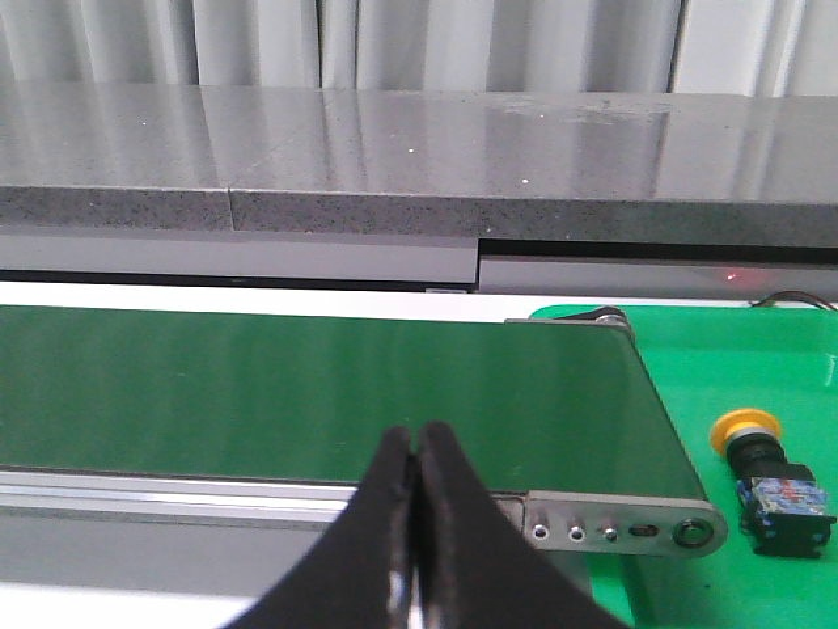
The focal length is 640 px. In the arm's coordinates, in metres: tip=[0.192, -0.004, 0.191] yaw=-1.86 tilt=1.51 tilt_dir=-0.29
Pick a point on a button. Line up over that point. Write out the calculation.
Button: pixel (767, 478)
Where the gripper would land: below the picture
Offset right in the picture: about 0.174 m
Offset up in the picture: about 0.177 m
Picture right, in the arm's axes = (cos(yaw), sin(yaw)) = (cos(-1.86), sin(-1.86)) = (-0.285, -0.958)
Picture up, in the arm's axes = (-sin(yaw), cos(yaw)) = (0.958, -0.285)
Move = offset right * picture right + offset up * picture up = 0.174 * (-0.285, -0.958) + 0.177 * (0.958, -0.285) = (0.120, -0.217) m
Target = tip + move = (0.192, -0.004) + (0.120, -0.217) = (0.312, -0.221) m
Length of the move = sqrt(0.120^2 + (-0.217)^2) = 0.248 m
Lined up already (within 0.02 m)? 0.248 >= 0.02, so no
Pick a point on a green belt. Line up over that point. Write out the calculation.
Green belt: pixel (316, 393)
Where the gripper would land: below the picture
Offset right in the picture: about -0.059 m
Offset up in the picture: about 0.194 m
Picture right, in the arm's axes = (cos(yaw), sin(yaw)) = (cos(-1.86), sin(-1.86)) = (-0.285, -0.958)
Picture up, in the arm's axes = (-sin(yaw), cos(yaw)) = (0.958, -0.285)
Move = offset right * picture right + offset up * picture up = -0.059 * (-0.285, -0.958) + 0.194 * (0.958, -0.285) = (0.203, 0.001) m
Target = tip + move = (0.192, -0.004) + (0.203, 0.001) = (0.395, -0.003) m
Length of the move = sqrt(0.203^2 + 0.001^2) = 0.203 m
Lined up already (within 0.02 m)? 0.203 >= 0.02, so no
